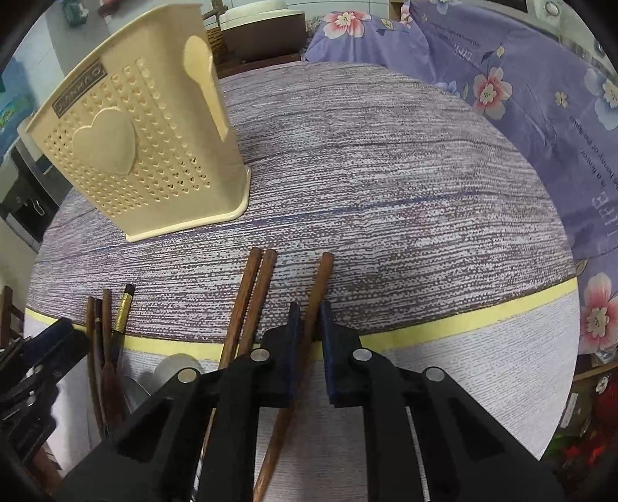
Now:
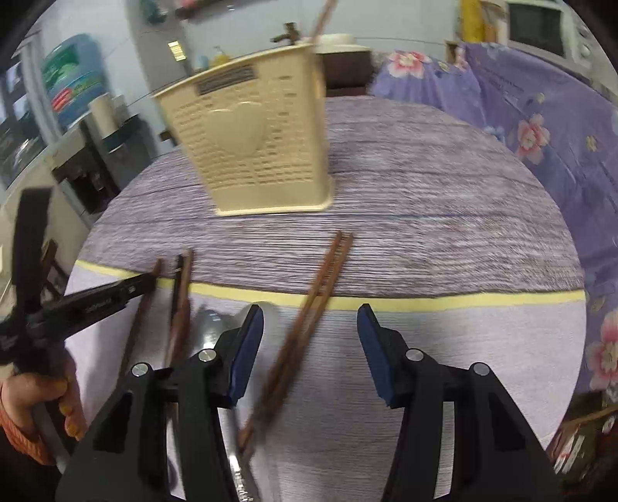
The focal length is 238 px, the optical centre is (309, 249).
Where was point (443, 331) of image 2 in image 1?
hidden
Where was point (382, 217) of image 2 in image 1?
[312, 217]
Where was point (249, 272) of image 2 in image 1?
[161, 316]
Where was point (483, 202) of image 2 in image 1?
[448, 178]
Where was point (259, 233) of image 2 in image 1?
[168, 261]
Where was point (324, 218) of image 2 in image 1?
[237, 229]
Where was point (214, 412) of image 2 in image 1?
on the gripper
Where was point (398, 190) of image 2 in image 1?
[333, 173]
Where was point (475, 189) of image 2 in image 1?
[436, 160]
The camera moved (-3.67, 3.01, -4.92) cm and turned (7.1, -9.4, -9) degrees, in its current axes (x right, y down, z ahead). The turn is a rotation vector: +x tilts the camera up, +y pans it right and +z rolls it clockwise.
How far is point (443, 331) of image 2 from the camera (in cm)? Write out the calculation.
Same point in image 1: hidden, so can't triangulate
Depth ≈ 13.3 cm
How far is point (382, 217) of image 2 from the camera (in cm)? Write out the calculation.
Same point in image 1: (312, 217)
Lens distortion: small
Without the rotation = (312, 217) rotated by (-7.1, 9.4, 9) degrees = (354, 250)
Shift in y = 250 − 217 = 33 px
Pixels from centre = 250 − 249 = 1 px
Depth = (focal length × move down − pixels from centre × move ahead) ÷ shift = (238 × 3.01 − 1 × (-4.92)) ÷ 33 = (716.38 − (-4.92)) ÷ 33 = 721.3 ÷ 33 = 21.9 cm
